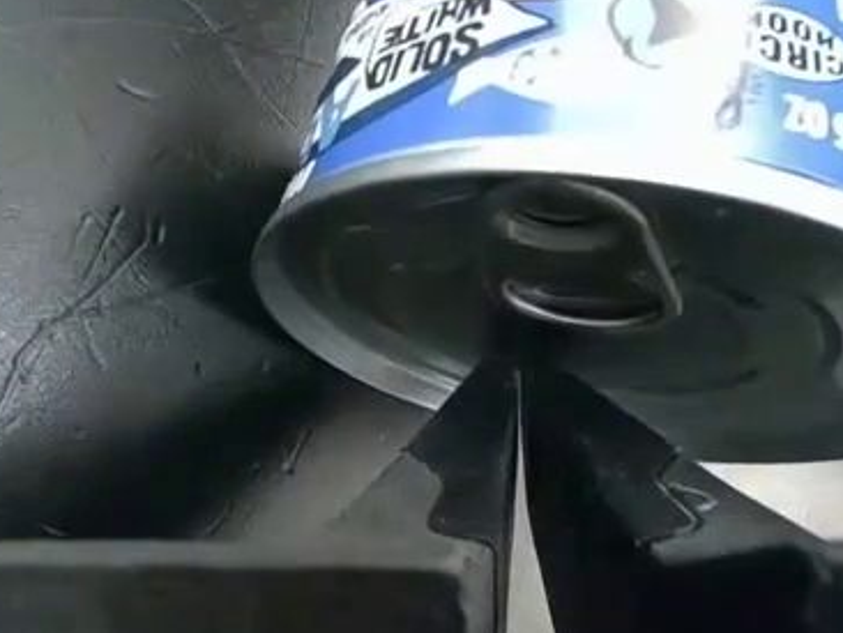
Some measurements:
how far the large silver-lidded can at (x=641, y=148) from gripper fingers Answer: about 2.2 inches
